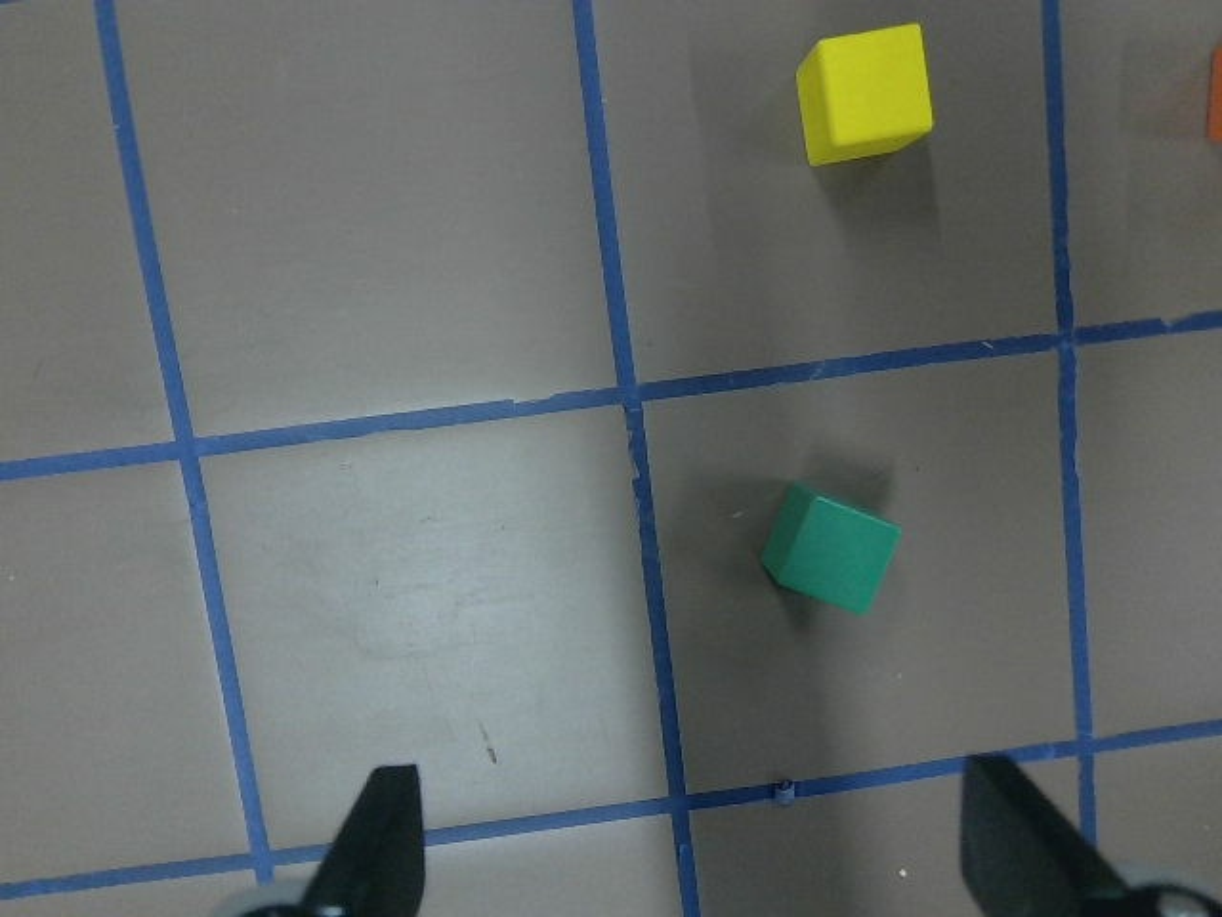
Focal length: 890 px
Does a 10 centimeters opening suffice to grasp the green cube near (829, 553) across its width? Yep.
